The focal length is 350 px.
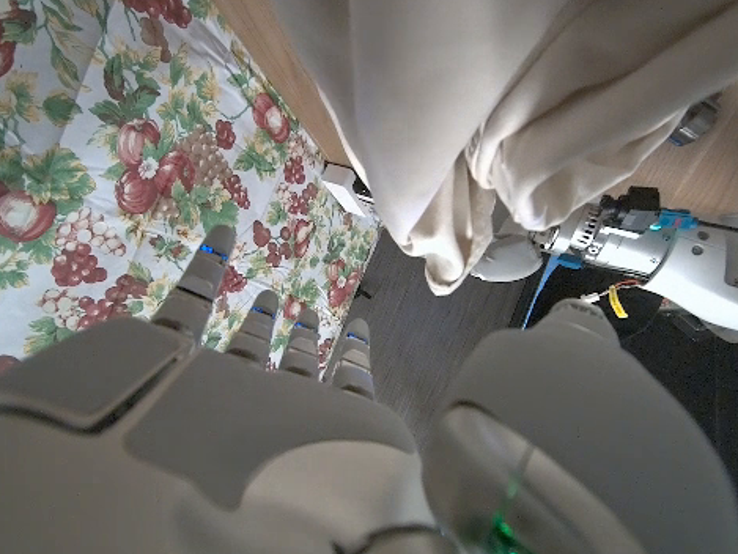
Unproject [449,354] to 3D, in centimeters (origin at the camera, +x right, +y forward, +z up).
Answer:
(39.8, 177.1, -36.3)

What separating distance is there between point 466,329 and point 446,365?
20.0cm

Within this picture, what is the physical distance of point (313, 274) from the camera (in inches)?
35.27

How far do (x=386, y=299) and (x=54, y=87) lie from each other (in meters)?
1.599

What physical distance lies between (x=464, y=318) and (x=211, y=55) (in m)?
1.566

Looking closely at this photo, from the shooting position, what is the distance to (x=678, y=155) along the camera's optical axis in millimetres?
387

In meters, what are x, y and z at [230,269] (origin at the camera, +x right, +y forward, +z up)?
(-0.271, 0.664, 0.012)

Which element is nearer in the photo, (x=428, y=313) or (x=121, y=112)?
(x=121, y=112)

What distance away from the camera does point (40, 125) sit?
374mm

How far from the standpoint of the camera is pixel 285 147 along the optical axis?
70.1 cm

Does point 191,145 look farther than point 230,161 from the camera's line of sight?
No

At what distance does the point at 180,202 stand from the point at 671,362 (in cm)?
190.6

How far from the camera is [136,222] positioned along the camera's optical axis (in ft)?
1.664

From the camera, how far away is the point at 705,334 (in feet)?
5.094

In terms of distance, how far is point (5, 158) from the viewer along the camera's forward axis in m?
0.357

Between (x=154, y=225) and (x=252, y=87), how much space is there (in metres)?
0.274

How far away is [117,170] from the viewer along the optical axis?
0.455 metres

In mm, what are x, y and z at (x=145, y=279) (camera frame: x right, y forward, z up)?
(-354, 532, -4)

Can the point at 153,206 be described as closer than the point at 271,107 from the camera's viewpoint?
Yes

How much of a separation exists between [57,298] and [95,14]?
33.0 cm

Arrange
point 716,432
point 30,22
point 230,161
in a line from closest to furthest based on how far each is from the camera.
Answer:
point 30,22 → point 230,161 → point 716,432

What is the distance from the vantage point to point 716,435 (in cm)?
145.2

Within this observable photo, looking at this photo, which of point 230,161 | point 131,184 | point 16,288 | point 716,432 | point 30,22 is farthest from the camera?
point 716,432
